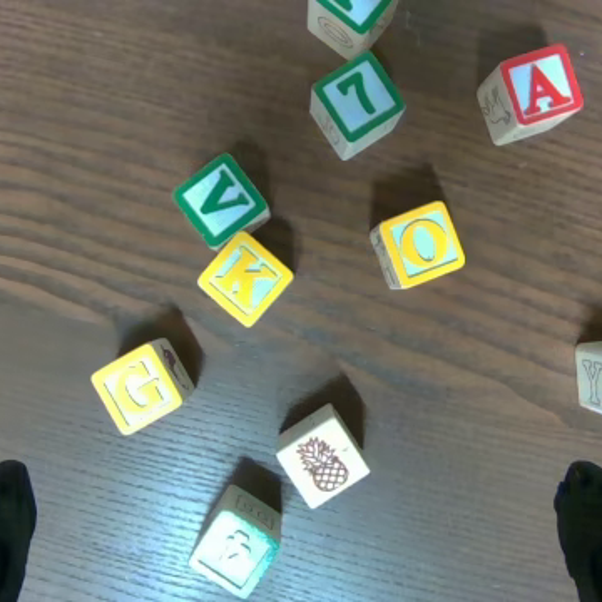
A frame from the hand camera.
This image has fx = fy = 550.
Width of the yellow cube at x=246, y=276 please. 31 mm
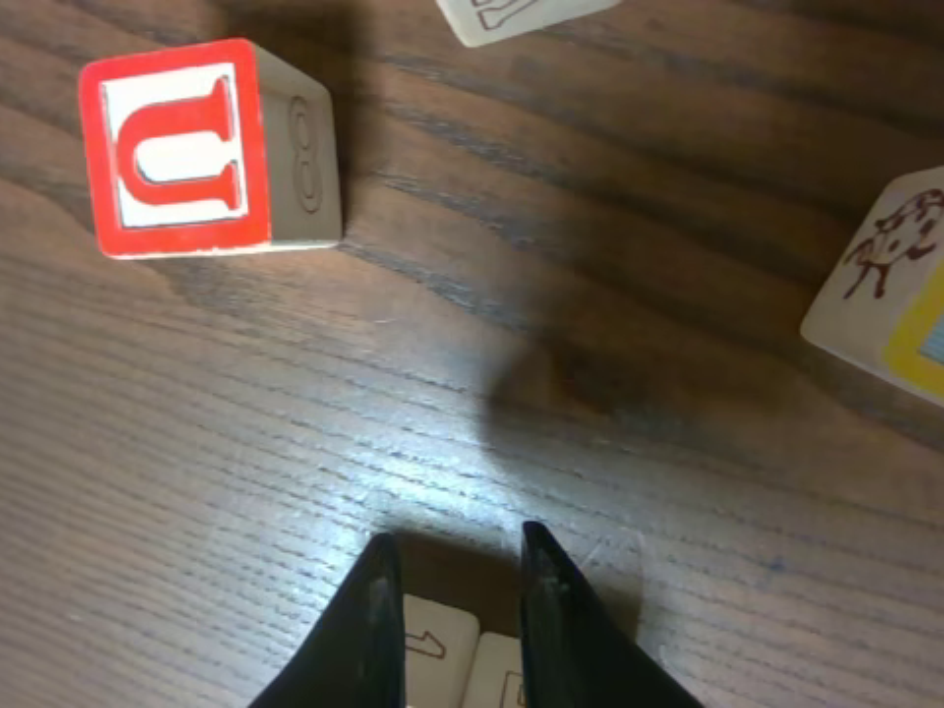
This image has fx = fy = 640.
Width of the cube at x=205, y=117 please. 41 mm
